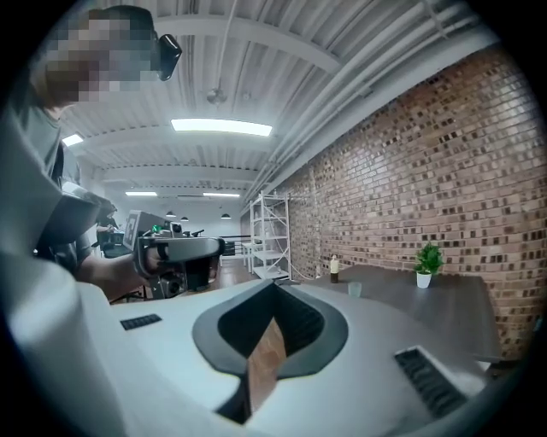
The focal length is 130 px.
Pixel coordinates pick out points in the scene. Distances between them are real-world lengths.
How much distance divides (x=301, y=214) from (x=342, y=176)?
1.085 m

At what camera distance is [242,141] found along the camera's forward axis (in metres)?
2.079

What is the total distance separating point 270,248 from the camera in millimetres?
3648

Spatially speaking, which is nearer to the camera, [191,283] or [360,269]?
[191,283]

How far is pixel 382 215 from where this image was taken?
3.407 ft

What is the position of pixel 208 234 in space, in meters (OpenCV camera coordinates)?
(-2.489, 0.724, 4.600)

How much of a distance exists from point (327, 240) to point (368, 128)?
4.986ft

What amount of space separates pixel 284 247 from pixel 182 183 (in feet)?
13.489

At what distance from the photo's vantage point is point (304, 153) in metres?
2.242

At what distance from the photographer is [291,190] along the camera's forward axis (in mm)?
2723

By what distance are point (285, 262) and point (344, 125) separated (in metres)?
2.795

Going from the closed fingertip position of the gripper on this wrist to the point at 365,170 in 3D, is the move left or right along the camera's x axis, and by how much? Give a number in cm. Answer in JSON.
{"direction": "right", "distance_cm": 100.9}

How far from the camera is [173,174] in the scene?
116.46 inches

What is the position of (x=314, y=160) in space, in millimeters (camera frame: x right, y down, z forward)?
(676, -920, 2015)

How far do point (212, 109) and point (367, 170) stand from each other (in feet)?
7.396

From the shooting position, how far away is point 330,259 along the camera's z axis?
5.536 ft

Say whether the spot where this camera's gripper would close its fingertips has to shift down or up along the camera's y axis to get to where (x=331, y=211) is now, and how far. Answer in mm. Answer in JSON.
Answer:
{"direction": "up", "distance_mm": 112}

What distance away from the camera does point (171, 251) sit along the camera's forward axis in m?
0.154

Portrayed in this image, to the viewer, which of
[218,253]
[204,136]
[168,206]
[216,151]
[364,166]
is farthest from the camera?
[168,206]

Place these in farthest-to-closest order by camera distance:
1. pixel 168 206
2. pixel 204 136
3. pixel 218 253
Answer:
pixel 168 206 > pixel 204 136 > pixel 218 253

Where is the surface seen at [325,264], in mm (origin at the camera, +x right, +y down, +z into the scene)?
(764, 727, 1774)

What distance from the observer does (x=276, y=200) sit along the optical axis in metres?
2.890

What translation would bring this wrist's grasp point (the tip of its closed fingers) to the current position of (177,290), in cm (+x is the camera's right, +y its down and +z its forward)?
(-15.8, 7.6, 6.4)

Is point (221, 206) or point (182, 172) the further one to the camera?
point (221, 206)

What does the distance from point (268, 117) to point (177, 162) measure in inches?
106.90

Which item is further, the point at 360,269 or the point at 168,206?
the point at 168,206

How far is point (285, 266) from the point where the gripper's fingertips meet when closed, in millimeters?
2997
